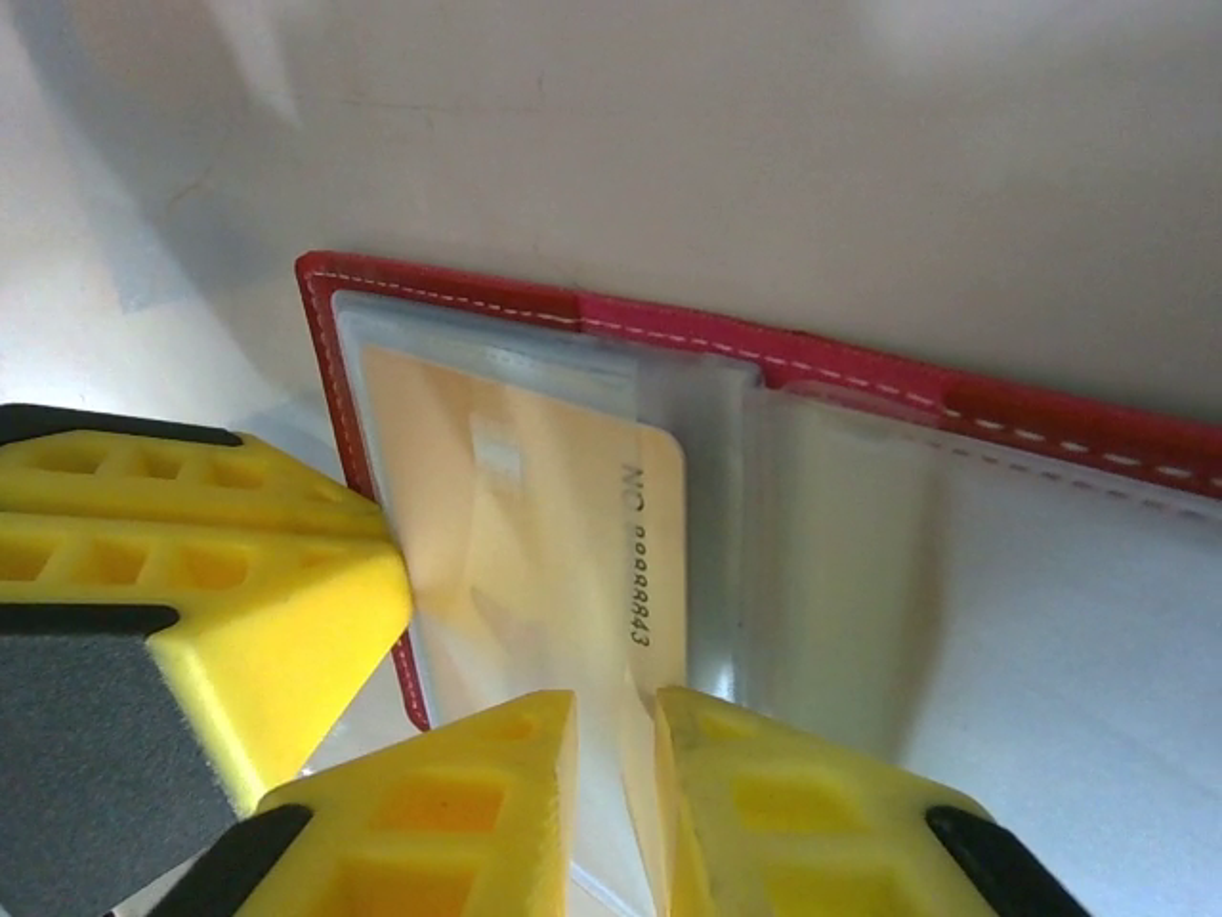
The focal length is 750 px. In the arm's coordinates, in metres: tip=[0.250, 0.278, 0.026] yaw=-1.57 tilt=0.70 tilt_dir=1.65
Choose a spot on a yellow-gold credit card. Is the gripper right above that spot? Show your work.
Yellow-gold credit card: pixel (516, 518)
Spot straight below the gripper: (638, 707)
Gap right in the image ≈ -0.021 m
Gap up in the image ≈ 0.020 m
Image right, in the arm's axes = (cos(yaw), sin(yaw)) = (cos(-1.57), sin(-1.57)) = (0.001, -1.000)
Image up, in the arm's axes = (-sin(yaw), cos(yaw)) = (1.000, 0.001)
Move = gap right × image right + gap up × image up = -0.021 × (0.001, -1.000) + 0.020 × (1.000, 0.001) = (0.020, 0.021) m
New position = tip + move = (0.250, 0.278) + (0.020, 0.021) = (0.270, 0.299) m
Distance to move = √(0.020² + 0.021²) = 0.029 m
Lined up (within 0.02 m)? 0.029 ≥ 0.02, so no
